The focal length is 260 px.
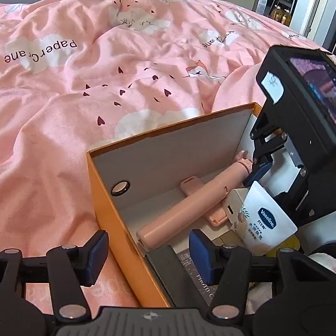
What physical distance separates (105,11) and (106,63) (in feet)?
0.875

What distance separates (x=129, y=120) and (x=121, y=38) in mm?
332

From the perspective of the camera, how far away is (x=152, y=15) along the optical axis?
76.9cm

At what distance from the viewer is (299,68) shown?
0.481ft

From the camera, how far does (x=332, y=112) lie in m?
0.130

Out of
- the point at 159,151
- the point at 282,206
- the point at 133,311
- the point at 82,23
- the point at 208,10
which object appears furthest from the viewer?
the point at 208,10

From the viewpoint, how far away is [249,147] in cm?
34.2

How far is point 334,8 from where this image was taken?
1.448 meters

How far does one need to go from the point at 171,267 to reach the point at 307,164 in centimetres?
13.0

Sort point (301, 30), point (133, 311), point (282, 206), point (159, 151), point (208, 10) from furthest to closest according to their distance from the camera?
point (301, 30) → point (208, 10) → point (159, 151) → point (282, 206) → point (133, 311)

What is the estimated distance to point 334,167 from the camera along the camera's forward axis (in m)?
0.141

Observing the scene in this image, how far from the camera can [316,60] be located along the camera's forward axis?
0.512 feet

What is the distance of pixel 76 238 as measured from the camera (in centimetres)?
26.6

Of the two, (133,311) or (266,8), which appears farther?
(266,8)

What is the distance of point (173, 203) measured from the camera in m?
0.323

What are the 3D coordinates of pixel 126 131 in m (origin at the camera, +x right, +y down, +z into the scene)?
(-0.055, -0.050, 0.349)

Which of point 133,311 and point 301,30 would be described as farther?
point 301,30

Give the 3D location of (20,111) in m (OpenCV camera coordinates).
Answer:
(-0.232, -0.091, 0.359)

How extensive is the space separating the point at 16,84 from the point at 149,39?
13.56 inches

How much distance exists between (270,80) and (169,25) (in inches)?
27.58

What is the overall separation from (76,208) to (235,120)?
0.213 m

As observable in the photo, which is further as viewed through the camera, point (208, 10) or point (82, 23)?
point (208, 10)

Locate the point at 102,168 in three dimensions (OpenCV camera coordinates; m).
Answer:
(-0.061, 0.000, 0.238)
